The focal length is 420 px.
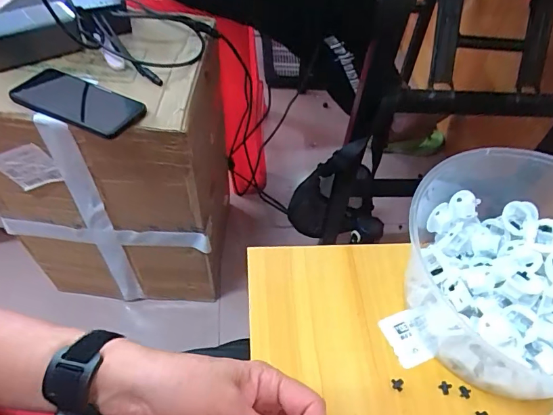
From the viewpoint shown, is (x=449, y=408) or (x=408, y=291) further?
(x=408, y=291)

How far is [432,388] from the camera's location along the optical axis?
0.336 metres

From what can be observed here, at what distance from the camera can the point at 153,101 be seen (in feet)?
1.910

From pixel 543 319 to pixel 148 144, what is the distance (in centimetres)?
49.4

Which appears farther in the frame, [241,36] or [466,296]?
[241,36]

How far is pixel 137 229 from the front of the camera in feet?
2.406

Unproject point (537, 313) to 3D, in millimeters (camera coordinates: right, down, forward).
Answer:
(222, 90, 333)

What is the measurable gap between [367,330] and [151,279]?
0.619 metres

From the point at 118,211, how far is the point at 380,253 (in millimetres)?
447

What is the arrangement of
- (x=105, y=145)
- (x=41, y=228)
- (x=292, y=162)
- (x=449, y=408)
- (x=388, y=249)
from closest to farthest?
(x=449, y=408), (x=388, y=249), (x=105, y=145), (x=41, y=228), (x=292, y=162)

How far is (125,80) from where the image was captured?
61.9cm

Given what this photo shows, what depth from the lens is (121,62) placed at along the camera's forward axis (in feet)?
2.073

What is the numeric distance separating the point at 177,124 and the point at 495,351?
452mm

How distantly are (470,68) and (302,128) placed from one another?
0.510m

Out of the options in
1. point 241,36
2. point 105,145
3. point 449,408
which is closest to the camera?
point 449,408

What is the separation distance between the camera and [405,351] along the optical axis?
359 mm

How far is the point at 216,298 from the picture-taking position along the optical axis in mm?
938

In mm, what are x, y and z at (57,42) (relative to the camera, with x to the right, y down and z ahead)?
(-287, -215, 593)

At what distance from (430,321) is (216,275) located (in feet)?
2.214

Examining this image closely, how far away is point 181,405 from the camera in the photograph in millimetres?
243

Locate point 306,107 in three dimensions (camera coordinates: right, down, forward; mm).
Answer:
(104, -331, 1421)

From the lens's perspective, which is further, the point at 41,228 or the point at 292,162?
the point at 292,162

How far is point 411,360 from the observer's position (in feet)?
1.158
